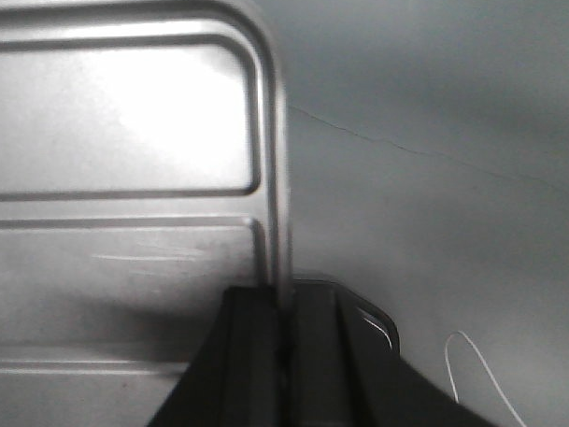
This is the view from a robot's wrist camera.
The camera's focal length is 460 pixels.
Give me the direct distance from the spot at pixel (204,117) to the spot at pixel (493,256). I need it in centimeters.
Roughly 100.6 cm
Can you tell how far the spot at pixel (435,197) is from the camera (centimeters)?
Roughly 98.6 cm
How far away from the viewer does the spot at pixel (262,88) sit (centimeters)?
Roughly 10.8 cm
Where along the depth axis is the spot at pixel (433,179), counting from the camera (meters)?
Roughly 0.982 m
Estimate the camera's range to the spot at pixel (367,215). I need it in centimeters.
Roughly 100.3 cm
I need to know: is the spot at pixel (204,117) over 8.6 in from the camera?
No
